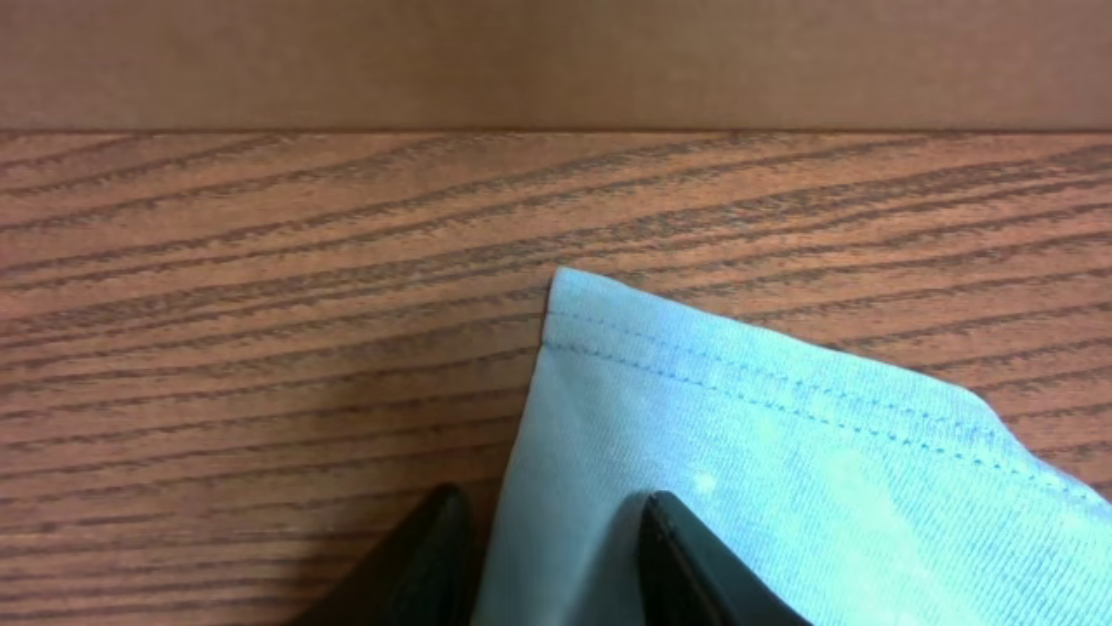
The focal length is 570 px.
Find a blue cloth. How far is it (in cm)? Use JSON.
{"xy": [847, 466], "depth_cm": 10.3}
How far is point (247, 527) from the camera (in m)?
0.099
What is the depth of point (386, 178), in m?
0.123
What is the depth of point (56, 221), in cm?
11.7
